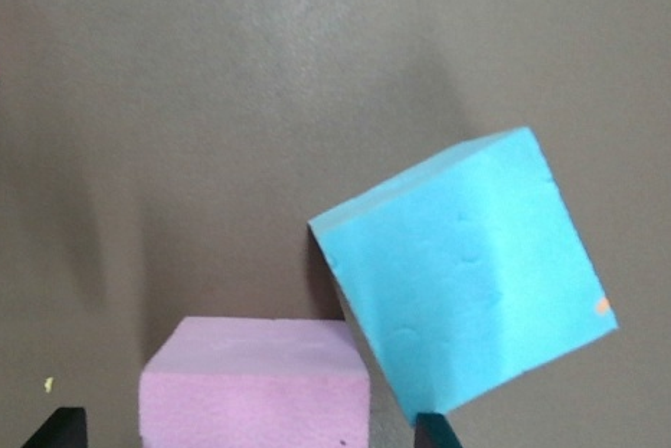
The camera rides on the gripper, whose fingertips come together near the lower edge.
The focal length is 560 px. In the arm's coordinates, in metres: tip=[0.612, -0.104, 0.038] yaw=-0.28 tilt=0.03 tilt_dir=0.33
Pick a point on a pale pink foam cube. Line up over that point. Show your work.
Pale pink foam cube: pixel (254, 440)
Where the gripper would land: (251, 441)
Error right in the image ≈ 0.002 m
Error up in the image ≈ 0.010 m
Image right, in the arm's axes = (cos(yaw), sin(yaw)) = (cos(-0.28), sin(-0.28)) = (0.961, -0.276)
Image up, in the arm's axes = (-sin(yaw), cos(yaw)) = (0.276, 0.961)
Move = error right * image right + error up * image up = 0.002 * (0.961, -0.276) + 0.010 * (0.276, 0.961) = (0.005, 0.009) m
Goal = tip + move = (0.612, -0.104) + (0.005, 0.009) = (0.617, -0.095) m
Length of the move = sqrt(0.005^2 + 0.009^2) = 0.010 m
Lined up to begin with (within 0.02 m)? 0.010 < 0.02, so yes
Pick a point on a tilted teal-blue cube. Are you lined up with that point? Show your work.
Tilted teal-blue cube: pixel (462, 290)
Where the gripper would land: (251, 441)
Error right in the image ≈ 0.057 m
Error up in the image ≈ 0.047 m
Image right, in the arm's axes = (cos(yaw), sin(yaw)) = (cos(-0.28), sin(-0.28)) = (0.961, -0.276)
Image up, in the arm's axes = (-sin(yaw), cos(yaw)) = (0.276, 0.961)
Move = error right * image right + error up * image up = 0.057 * (0.961, -0.276) + 0.047 * (0.276, 0.961) = (0.068, 0.029) m
Goal = tip + move = (0.612, -0.104) + (0.068, 0.029) = (0.680, -0.075) m
Length of the move = sqrt(0.068^2 + 0.029^2) = 0.074 m
Lined up (within 0.02 m)? 0.074 >= 0.02, so no
